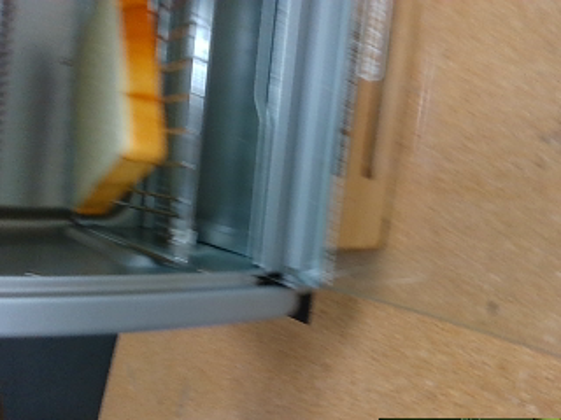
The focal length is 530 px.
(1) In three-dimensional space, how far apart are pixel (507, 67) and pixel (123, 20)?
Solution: Somewhere around 21.3 cm.
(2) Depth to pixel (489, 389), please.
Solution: I'd say 27.4 cm.
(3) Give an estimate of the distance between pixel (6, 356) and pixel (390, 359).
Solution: Around 55.7 cm.
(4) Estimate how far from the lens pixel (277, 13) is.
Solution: Depth: 29.8 cm.
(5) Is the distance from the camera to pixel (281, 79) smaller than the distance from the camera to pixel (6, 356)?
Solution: yes
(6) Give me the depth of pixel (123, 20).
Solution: 31.0 cm.
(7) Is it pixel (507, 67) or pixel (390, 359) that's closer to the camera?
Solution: Pixel (507, 67) is closer to the camera.
